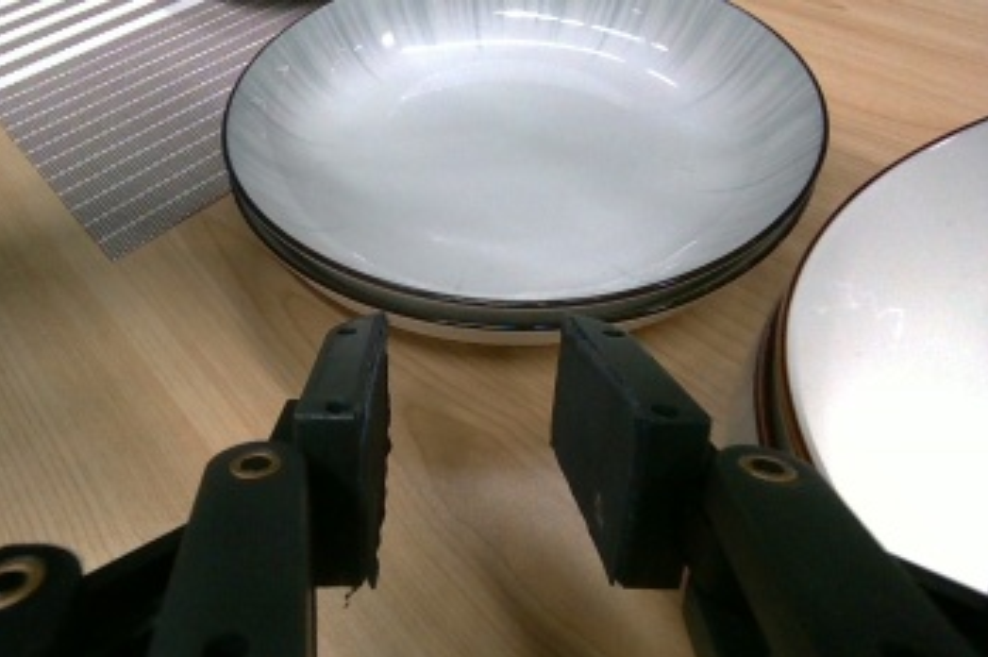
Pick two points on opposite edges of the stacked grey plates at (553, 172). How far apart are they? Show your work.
True size ≈ 15.6 cm
Edges: (227, 172), (816, 172)
Size in the image = 816 − 227 = 589 px
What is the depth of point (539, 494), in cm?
15.2
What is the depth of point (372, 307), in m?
0.152
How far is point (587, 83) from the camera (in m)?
0.231
